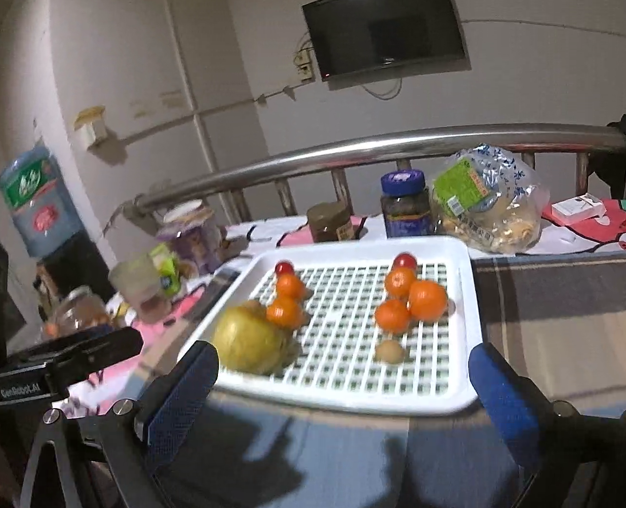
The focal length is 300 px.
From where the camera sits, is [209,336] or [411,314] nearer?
[411,314]

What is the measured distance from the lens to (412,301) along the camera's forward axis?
0.283m

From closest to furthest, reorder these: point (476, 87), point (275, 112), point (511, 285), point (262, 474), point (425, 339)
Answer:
point (262, 474) < point (425, 339) < point (511, 285) < point (476, 87) < point (275, 112)

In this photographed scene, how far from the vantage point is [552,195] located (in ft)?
4.112

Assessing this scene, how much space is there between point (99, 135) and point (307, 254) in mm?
935

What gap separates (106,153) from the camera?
879 millimetres

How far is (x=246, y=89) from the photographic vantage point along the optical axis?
63.90 inches

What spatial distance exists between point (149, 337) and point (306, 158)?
475 mm

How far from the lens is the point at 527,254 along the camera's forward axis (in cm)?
34.7

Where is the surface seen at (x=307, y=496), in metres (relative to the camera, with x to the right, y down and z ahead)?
(-0.009, 0.188, 0.177)

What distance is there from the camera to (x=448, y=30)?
1034 millimetres

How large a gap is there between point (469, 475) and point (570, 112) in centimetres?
175.2

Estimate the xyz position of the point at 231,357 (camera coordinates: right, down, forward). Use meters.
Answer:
(-0.079, 0.097, 0.265)

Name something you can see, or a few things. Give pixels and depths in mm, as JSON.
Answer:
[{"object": "large yellow-green pear", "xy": [247, 339], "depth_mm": 268}, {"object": "food bag", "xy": [486, 203], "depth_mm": 358}, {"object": "white slotted tray", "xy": [465, 312], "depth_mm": 257}]

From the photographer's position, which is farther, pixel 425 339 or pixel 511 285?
pixel 511 285

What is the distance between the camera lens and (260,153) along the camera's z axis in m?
1.783

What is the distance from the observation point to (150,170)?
108.2 cm

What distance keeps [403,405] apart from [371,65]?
1540mm
